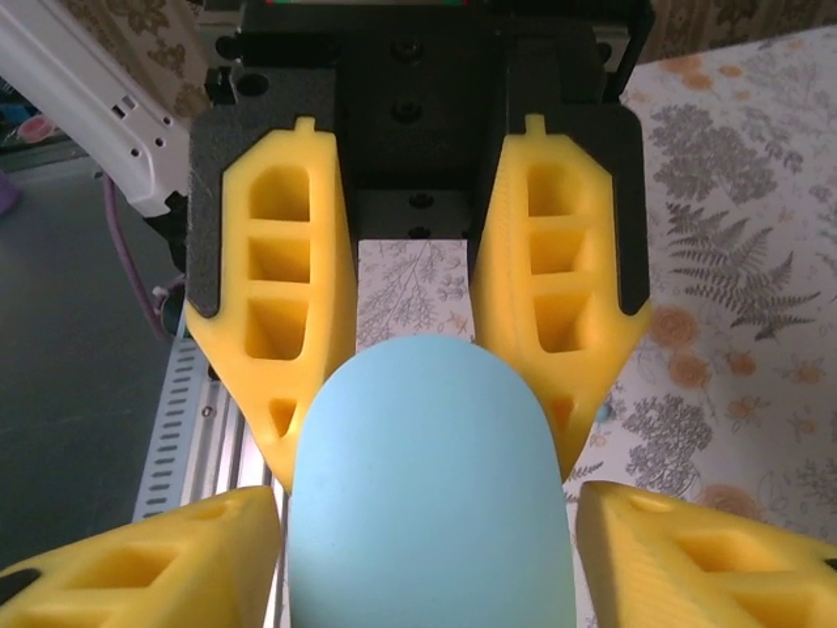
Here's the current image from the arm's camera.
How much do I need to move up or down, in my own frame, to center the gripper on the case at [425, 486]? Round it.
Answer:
2 centimeters up.
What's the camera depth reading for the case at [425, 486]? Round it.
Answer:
The camera is 7 centimeters from the case at [425, 486].
